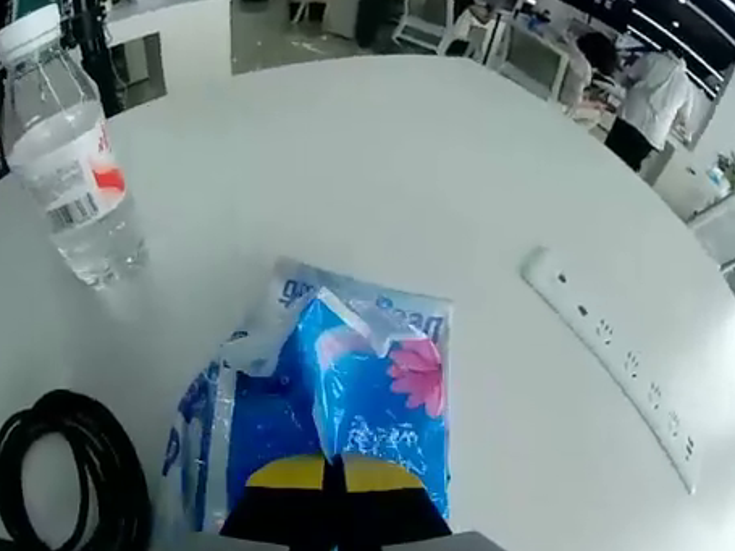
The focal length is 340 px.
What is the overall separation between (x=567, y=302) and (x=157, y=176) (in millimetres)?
373

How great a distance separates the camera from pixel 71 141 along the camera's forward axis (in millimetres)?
107

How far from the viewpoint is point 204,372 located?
15.9 cm

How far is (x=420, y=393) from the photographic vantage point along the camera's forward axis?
136mm

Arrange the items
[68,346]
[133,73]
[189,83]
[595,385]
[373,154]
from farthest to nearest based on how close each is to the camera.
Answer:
[133,73]
[189,83]
[373,154]
[595,385]
[68,346]

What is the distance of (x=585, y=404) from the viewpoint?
0.657ft

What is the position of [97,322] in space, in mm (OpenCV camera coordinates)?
(-171, 26, 167)

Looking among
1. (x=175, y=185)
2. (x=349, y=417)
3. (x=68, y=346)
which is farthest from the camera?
(x=175, y=185)

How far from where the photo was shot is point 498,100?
1.772ft

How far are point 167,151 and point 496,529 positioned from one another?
40.5 cm

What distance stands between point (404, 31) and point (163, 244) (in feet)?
9.128

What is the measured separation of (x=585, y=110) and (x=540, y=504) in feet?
7.247

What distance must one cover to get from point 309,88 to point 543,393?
43.7 centimetres

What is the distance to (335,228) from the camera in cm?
25.1

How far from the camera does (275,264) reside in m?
0.221

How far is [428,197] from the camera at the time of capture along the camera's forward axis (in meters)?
0.297

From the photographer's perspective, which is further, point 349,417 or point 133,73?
point 133,73

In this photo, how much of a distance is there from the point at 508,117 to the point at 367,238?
0.411 meters

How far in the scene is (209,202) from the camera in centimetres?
24.6

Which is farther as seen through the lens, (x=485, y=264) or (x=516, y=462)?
(x=485, y=264)

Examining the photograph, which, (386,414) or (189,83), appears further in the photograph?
(189,83)

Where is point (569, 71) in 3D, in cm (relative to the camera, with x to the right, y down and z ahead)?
(110.0, -110.3, 135.4)

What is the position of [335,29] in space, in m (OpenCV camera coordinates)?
(-0.294, -2.974, 3.340)
